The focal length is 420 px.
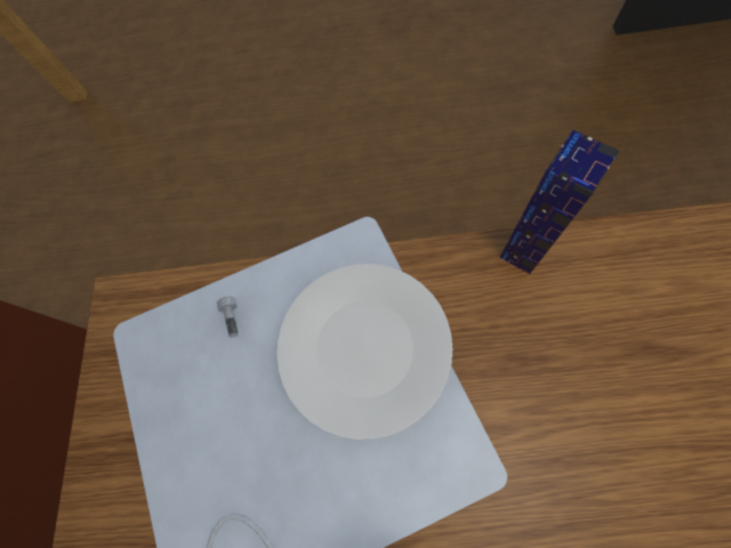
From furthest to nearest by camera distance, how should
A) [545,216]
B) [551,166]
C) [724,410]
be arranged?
[724,410] > [545,216] > [551,166]

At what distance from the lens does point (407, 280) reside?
1.607 ft

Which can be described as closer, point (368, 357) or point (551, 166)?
point (551, 166)

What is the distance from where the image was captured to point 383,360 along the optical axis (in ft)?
1.55

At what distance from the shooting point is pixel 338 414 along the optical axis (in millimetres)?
447

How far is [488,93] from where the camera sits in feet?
4.88

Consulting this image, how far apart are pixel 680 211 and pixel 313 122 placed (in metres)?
1.25

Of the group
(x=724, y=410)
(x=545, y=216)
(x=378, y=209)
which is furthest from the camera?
(x=378, y=209)

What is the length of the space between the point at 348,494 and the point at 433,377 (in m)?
0.15

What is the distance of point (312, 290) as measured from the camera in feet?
1.63

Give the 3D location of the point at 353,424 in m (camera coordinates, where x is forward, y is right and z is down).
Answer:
(0.440, -0.013, 0.159)

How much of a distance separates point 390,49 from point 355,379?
1.51 meters

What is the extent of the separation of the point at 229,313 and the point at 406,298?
8.31 inches

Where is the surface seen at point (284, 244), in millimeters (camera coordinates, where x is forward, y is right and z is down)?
(1340, -259, -94)

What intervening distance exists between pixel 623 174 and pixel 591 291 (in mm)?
1064

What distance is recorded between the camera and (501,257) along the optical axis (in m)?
0.51

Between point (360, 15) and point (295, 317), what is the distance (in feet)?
5.34

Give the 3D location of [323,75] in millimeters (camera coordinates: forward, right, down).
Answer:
(1587, -159, -755)

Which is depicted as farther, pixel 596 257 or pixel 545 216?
pixel 596 257

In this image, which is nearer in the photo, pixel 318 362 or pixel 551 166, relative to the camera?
pixel 551 166

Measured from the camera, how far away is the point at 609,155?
0.34 metres

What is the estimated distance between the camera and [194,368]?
0.49m

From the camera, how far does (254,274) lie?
1.739 feet
